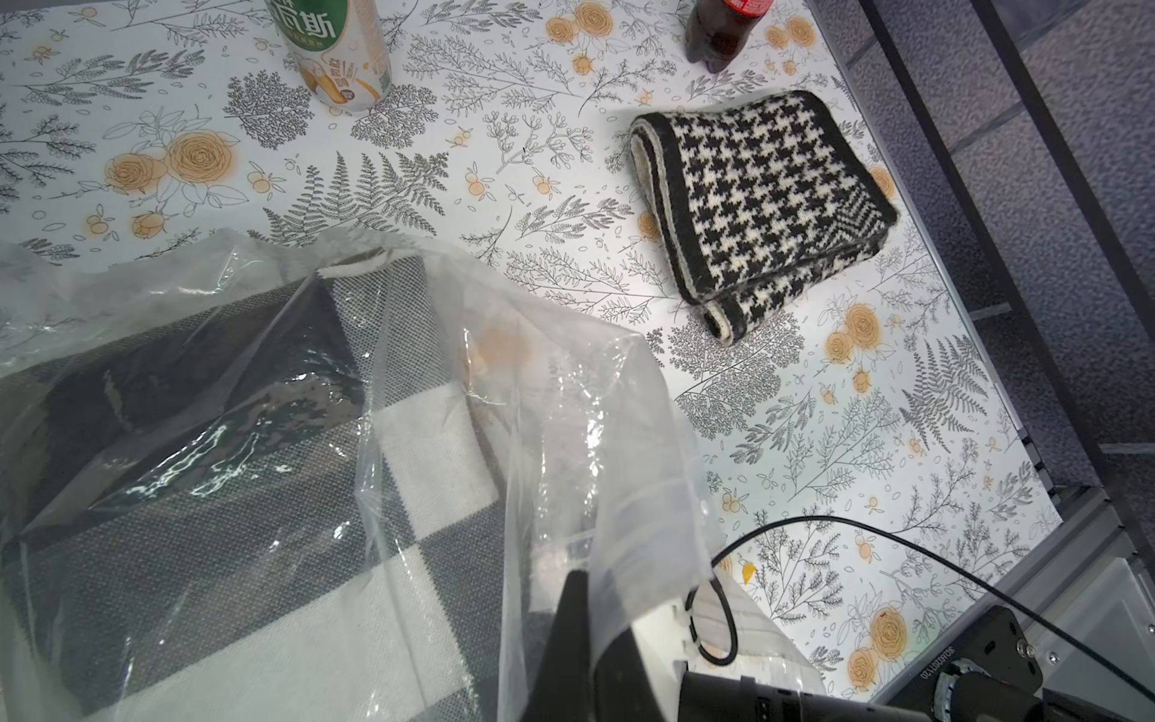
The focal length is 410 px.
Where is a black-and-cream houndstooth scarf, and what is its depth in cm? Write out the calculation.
Position in the image: (772, 209)
Opposite edges: (700, 112), (809, 286)
Span in pixels = √((809 − 700)² + (286 − 112)²) = 205 px
Real span ≈ 17.7 cm
Distance from the camera = focal length × real span ÷ span in pixels = 410 × 17.7 ÷ 205 = 35.4 cm
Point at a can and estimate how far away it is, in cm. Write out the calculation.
Position in the image: (331, 31)
Opposite edges: (295, 60), (383, 36)
Span in pixels = √((383 − 295)² + (60 − 36)²) = 91 px
Real span ≈ 6.1 cm
Distance from the camera = focal length × real span ÷ span in pixels = 410 × 6.1 ÷ 91 = 27.5 cm
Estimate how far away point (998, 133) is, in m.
0.44
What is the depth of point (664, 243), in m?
0.35
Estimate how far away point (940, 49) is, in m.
0.47
